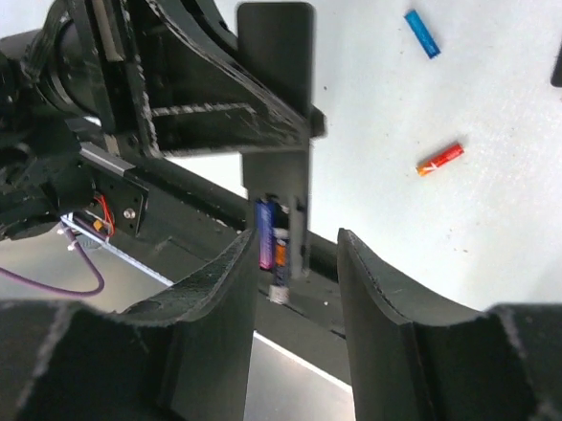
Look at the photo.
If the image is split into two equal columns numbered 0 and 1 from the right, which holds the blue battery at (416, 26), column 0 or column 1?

column 0

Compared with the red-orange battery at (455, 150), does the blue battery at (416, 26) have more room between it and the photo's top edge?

no

